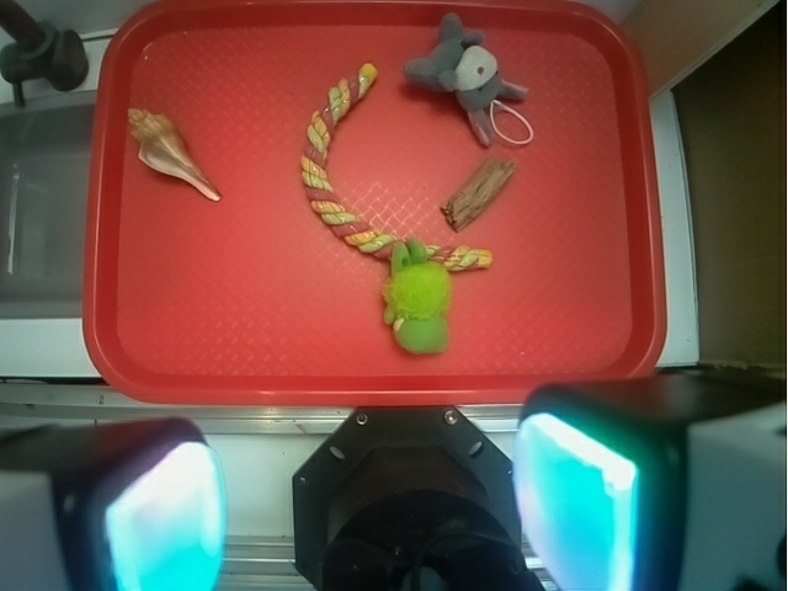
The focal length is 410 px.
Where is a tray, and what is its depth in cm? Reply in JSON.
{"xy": [248, 358], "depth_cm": 27.9}
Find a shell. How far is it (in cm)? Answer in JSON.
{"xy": [165, 150], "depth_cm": 26.5}
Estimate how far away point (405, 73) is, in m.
0.279
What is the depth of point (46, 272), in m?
0.288
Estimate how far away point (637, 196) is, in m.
0.288
